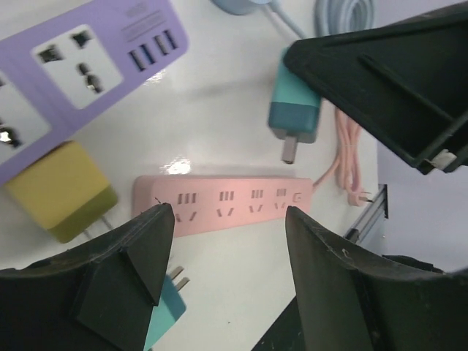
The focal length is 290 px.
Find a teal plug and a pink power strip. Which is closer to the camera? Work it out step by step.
Teal plug: pixel (295, 107), depth ≈ 15.1 cm
Pink power strip: pixel (207, 204), depth ≈ 22.8 cm
Depths: 15.1 < 22.8
Answer: teal plug
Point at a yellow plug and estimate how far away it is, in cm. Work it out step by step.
Location: (63, 190)
Edge pixels: (38, 160), (89, 225)
Apparent size = √((89 - 38)² + (225 - 160)²) = 83 px
Actual size ≈ 4.4 cm
Depth = focal length × actual size / apparent size = 290 × 4.4 / 83 = 15.4 cm
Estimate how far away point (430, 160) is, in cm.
13.2
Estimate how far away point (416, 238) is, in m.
0.707
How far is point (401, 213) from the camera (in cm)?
71.2
